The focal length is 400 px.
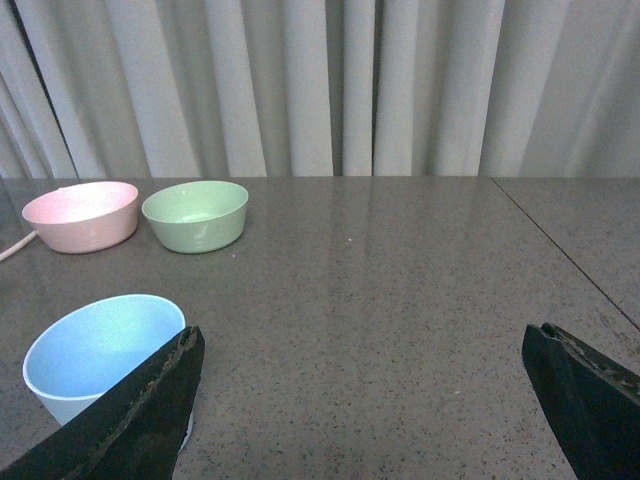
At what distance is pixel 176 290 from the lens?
38.2cm

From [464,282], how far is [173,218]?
0.34 meters

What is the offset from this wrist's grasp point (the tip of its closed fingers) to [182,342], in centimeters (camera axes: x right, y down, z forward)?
(-3.9, -0.1, -1.1)

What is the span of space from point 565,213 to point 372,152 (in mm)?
292

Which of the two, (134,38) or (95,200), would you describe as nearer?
(95,200)

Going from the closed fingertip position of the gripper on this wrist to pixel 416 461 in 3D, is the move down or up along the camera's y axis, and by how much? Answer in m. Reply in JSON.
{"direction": "down", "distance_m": 0.105}

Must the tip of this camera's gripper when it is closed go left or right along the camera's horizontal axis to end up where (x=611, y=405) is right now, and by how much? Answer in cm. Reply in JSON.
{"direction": "right", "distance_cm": 4.7}

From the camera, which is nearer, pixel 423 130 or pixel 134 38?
pixel 134 38

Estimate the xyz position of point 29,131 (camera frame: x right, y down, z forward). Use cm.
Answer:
(-46.1, -18.0, 62.4)

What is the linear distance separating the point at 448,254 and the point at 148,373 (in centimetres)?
39.7

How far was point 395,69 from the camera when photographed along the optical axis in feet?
1.85

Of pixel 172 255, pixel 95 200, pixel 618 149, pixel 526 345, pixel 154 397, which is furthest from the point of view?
pixel 618 149

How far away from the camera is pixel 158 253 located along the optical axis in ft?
1.45

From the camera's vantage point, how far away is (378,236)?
472 mm

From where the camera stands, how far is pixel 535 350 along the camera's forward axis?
0.315ft

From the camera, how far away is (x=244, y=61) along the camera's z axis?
0.57 meters

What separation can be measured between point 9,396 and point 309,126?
0.48 metres

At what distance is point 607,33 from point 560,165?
7.85 inches

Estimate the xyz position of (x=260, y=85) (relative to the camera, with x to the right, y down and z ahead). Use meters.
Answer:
(-0.091, -0.241, 0.600)

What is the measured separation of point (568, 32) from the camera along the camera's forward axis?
0.56m

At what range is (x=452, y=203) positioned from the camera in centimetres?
55.2

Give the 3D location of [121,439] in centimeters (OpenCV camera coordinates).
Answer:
(-3.3, 3.3, 6.6)

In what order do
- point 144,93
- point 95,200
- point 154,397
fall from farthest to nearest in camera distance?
point 144,93, point 95,200, point 154,397

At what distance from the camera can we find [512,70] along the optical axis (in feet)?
1.89

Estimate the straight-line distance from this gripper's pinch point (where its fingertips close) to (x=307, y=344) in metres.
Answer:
0.23

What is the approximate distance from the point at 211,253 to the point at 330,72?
1.091 feet

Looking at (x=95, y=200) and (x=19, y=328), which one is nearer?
(x=19, y=328)
